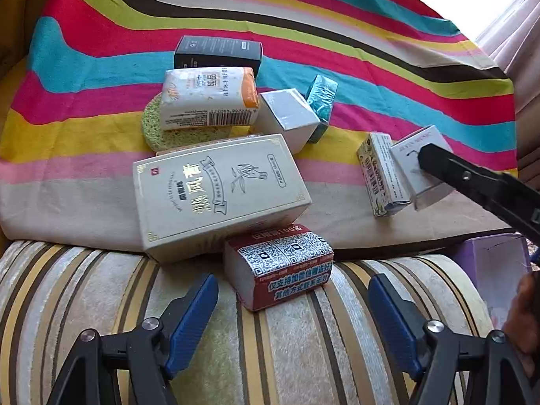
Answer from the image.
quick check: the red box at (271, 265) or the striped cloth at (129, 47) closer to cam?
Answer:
The red box, by the look of it.
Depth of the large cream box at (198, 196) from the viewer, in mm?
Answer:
About 118 millimeters.
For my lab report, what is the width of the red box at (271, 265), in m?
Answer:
I'd put it at 0.043 meters.
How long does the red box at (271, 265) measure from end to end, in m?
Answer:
close to 0.065 meters
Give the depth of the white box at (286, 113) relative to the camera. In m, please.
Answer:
Looks like 0.167 meters.
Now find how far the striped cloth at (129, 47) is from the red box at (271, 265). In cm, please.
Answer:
Looks like 30.9 centimeters.
